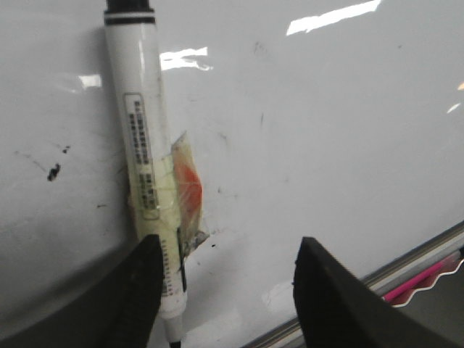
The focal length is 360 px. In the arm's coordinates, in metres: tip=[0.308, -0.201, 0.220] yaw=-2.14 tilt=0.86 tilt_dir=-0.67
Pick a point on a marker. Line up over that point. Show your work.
Marker: at (129, 18)
Where the gripper would land: (212, 287)
Offset right in the image ≈ -0.036 m
Offset up in the image ≈ 0.052 m
Image right, in the arm's axes = (cos(yaw), sin(yaw)) = (cos(-2.14), sin(-2.14)) = (-0.539, -0.842)
Image up, in the arm's axes = (-sin(yaw), cos(yaw)) = (0.842, -0.539)
Move = offset right × image right + offset up × image up = -0.036 × (-0.539, -0.842) + 0.052 × (0.842, -0.539) = (0.063, 0.002) m
Target = tip + move = (0.308, -0.201) + (0.063, 0.002) = (0.371, -0.199) m
Length of the move = √(0.063² + 0.002²) = 0.063 m
Lined up before moving (within 0.02 m)? 0.063 ≥ 0.02, so no
